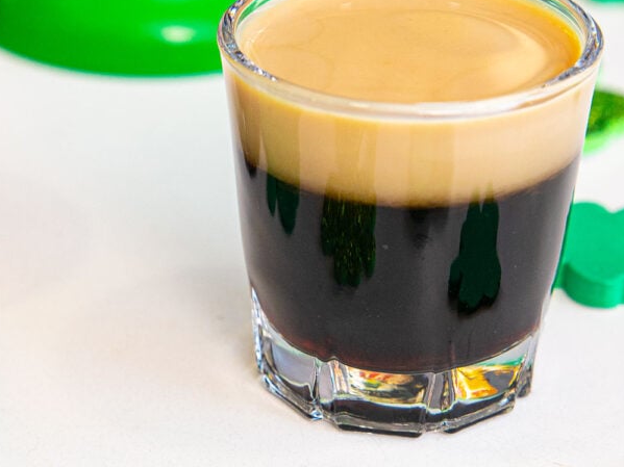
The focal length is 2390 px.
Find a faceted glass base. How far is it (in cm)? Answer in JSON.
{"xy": [391, 389], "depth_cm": 36.1}
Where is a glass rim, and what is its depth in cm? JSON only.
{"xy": [412, 108], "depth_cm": 33.7}
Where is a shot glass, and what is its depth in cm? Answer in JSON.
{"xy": [403, 184], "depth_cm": 34.4}
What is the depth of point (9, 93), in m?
0.47
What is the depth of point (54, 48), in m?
0.48
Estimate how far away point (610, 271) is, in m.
0.39
